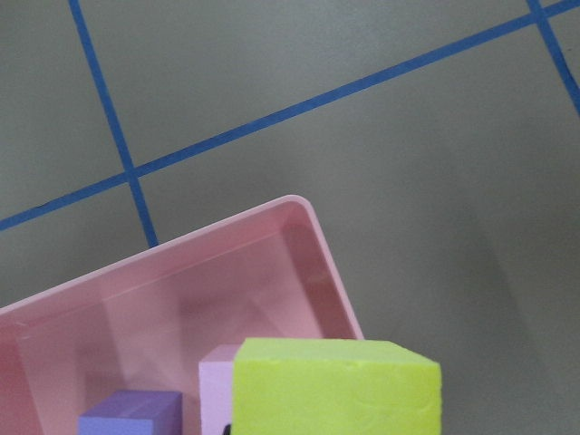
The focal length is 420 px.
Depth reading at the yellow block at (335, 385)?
116 mm

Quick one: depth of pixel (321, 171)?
378 mm

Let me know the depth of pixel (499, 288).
353 mm

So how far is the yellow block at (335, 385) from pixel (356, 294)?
255 mm

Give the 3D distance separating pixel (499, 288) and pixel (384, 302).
96 mm

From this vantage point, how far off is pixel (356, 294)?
366 mm

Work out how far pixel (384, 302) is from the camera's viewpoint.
363 mm

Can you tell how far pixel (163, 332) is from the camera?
385 mm

